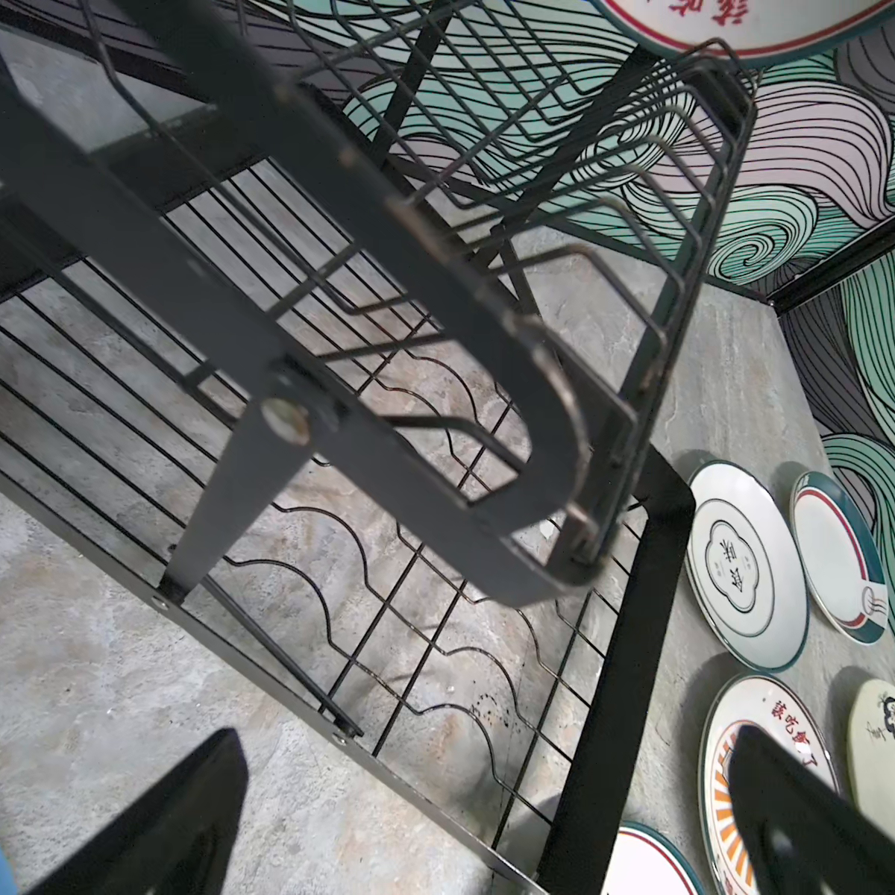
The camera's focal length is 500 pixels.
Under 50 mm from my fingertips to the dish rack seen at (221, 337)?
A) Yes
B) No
B

